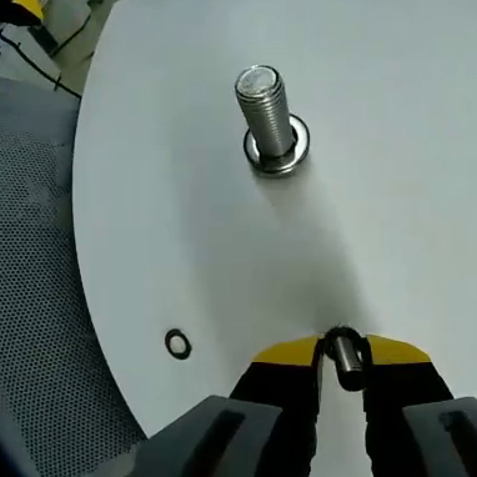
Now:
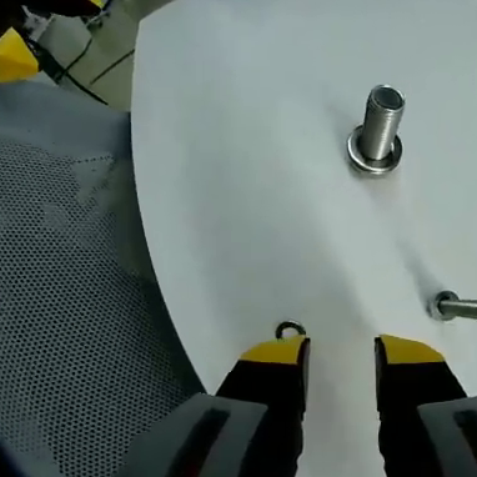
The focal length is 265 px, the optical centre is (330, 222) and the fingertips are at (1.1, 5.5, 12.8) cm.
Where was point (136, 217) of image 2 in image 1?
[70, 212]
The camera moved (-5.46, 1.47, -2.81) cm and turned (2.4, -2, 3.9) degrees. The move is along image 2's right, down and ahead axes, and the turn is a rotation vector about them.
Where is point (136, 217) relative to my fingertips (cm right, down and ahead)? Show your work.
Same point in image 1: (70, 212)
Lens distortion: too large to triangulate
Estimated depth ≈ 18.4 cm
Right of the camera ≈ -16.7 cm
Down from the camera ≈ -0.4 cm
From the fingertips = (right, down, depth) - fingertips = (-16.7, -0.4, 18.4) - (1.1, 5.5, 12.8) = (-17.8, -5.9, 5.6) cm
If I closed now, would that point be between the fingertips? no
